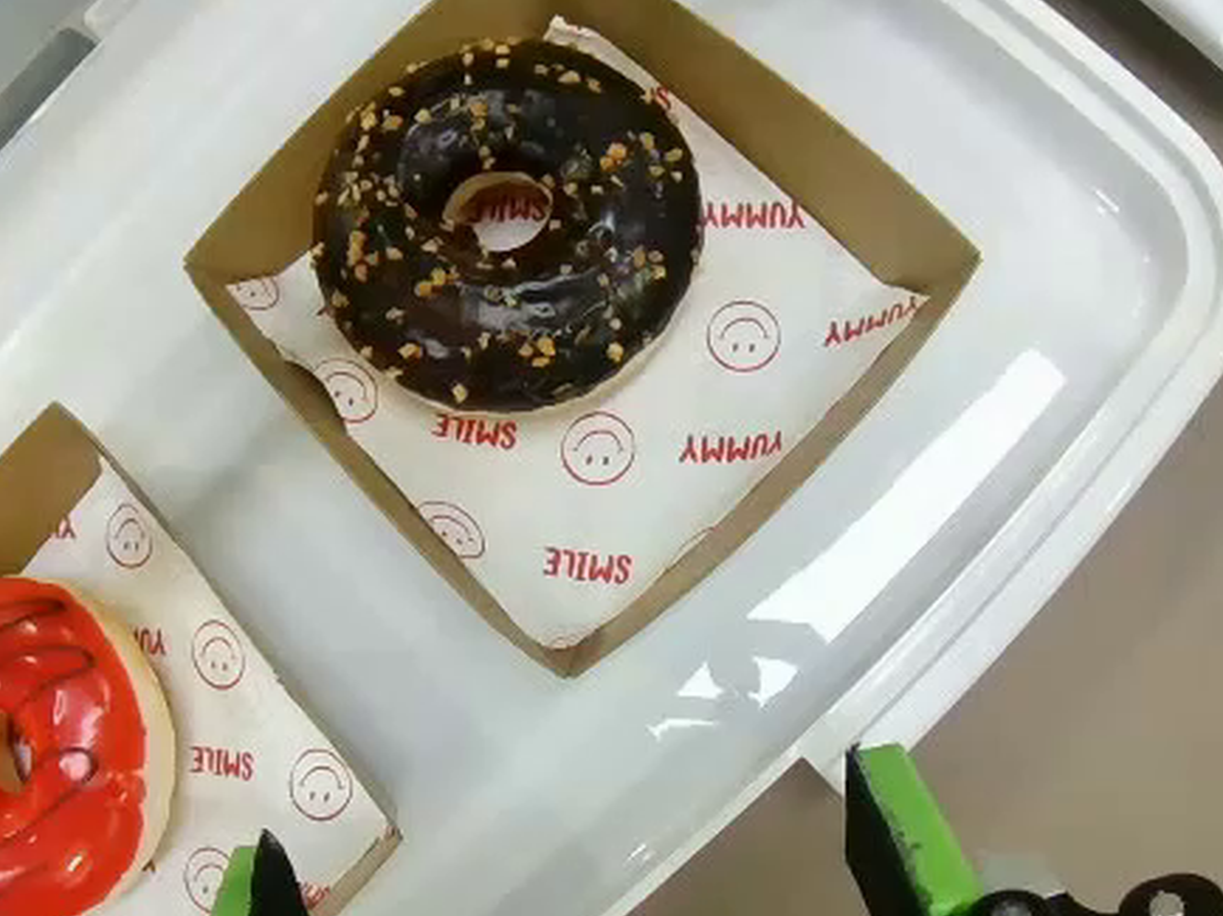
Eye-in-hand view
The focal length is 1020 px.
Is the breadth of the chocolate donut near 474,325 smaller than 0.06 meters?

no

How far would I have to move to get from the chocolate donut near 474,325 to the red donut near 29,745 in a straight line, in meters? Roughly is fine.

approx. 0.15 meters

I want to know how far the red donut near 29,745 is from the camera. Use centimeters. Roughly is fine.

approx. 24 centimeters

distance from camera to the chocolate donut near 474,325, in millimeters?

approx. 218 millimeters

